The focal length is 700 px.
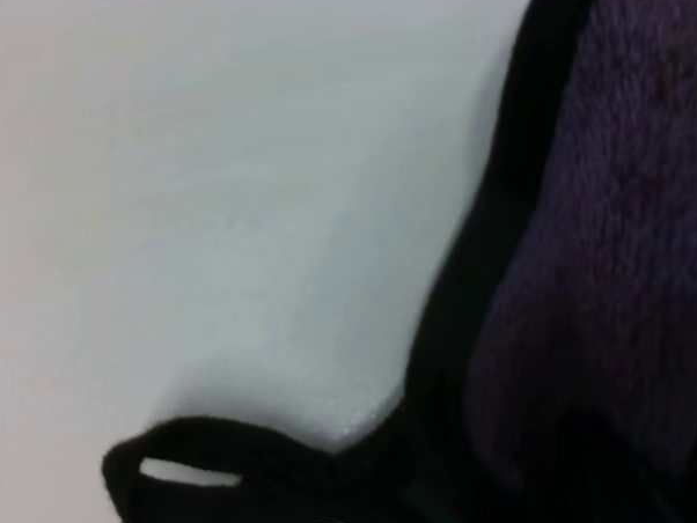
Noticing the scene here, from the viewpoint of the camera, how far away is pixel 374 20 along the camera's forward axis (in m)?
0.153

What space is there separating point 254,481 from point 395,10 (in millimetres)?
105

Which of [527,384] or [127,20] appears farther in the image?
[127,20]

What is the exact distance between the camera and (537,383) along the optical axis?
0.438 feet

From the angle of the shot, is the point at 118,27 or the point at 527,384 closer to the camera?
the point at 527,384

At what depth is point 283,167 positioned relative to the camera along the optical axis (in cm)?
15.2

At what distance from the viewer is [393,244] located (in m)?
0.149

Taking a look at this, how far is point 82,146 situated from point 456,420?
0.099 meters

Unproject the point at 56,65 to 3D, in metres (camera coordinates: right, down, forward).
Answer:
(-0.065, -0.043, 0.157)

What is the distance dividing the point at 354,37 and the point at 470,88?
2.7cm

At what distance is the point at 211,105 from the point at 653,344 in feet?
0.330

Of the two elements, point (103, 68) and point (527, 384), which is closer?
point (527, 384)

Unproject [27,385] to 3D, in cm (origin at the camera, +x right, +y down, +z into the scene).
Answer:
(-7.1, 2.7, 15.5)

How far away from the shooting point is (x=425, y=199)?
15.0 centimetres

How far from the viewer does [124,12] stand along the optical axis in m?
0.157

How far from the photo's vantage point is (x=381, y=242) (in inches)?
5.86

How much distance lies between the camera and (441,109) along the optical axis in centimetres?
15.0

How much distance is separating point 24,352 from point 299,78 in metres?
0.085

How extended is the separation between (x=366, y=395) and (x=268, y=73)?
0.238 ft

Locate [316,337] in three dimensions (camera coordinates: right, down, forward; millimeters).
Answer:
(-7, 16, 148)

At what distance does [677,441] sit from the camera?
118mm
